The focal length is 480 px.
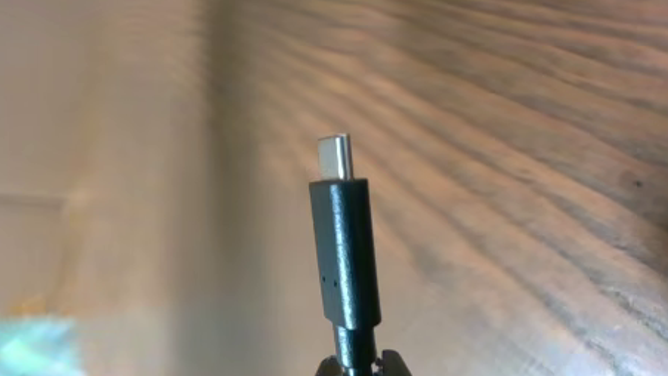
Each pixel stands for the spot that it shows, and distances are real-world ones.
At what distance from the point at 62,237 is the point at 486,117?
77.8 centimetres

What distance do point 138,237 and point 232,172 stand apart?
222 mm

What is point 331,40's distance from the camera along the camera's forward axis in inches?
9.62

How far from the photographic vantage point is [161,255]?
431 mm

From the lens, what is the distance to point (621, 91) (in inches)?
5.09

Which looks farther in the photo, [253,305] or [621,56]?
[253,305]

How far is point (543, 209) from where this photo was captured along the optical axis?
14.3 centimetres

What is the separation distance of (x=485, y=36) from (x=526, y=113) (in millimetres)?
35

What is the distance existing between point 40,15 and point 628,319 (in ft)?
2.490

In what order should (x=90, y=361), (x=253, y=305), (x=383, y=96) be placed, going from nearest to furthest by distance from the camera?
(x=383, y=96) < (x=253, y=305) < (x=90, y=361)

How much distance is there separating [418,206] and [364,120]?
53 mm

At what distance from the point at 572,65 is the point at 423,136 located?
0.060m

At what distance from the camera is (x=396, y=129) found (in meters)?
0.200

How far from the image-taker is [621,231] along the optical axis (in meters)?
0.125

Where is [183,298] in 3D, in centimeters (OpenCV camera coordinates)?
(-11.8, 8.7, 37.8)

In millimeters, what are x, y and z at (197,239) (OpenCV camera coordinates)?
(-103, 39, 366)

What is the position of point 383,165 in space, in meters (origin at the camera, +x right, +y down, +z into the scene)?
(0.021, -0.010, 0.204)

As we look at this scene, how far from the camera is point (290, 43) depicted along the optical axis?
27.9 cm

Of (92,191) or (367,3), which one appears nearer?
(367,3)

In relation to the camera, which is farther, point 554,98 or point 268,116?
point 268,116

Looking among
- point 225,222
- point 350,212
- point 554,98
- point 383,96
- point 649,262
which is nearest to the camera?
point 350,212

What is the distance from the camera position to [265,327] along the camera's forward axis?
0.271 meters

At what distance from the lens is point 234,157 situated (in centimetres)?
32.5
